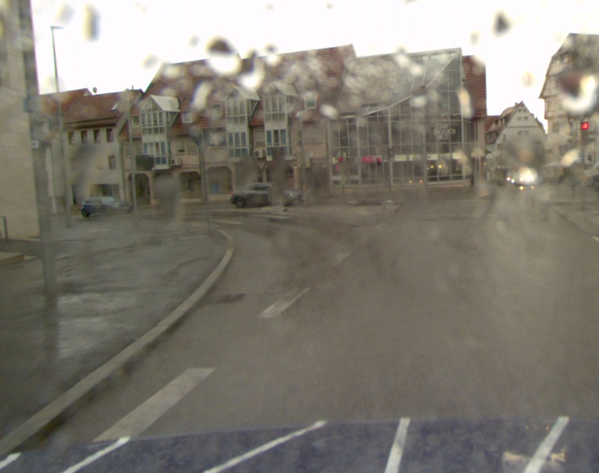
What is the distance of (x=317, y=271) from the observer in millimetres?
9032

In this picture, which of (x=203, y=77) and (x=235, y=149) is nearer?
(x=235, y=149)

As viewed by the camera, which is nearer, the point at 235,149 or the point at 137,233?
the point at 137,233

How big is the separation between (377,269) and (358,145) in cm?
3006

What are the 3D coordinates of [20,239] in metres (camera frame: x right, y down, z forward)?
(-9.29, -0.06, 19.07)

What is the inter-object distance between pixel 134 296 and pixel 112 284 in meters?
1.22

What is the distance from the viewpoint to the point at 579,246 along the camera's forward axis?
8.37 metres

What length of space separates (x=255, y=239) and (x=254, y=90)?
104 feet

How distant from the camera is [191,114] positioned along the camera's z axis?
46.7m

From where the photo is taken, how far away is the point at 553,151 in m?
66.5

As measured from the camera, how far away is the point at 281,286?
26.3 feet

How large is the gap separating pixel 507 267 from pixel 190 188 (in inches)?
1800

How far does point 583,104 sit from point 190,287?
552 inches

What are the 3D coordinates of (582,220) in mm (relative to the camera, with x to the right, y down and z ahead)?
(7477, -347, 11098)

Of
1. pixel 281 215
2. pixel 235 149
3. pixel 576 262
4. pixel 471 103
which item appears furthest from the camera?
pixel 235 149

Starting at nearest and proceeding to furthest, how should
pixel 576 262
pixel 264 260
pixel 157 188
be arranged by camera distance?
pixel 576 262 → pixel 264 260 → pixel 157 188

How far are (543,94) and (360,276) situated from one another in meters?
72.9

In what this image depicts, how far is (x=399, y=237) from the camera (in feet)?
40.9

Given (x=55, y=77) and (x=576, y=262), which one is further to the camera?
(x=55, y=77)

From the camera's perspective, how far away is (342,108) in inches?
1502

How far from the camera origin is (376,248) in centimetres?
1106

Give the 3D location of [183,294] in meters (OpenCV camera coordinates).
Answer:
(-1.58, 0.82, 7.62)

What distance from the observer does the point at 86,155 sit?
179 feet
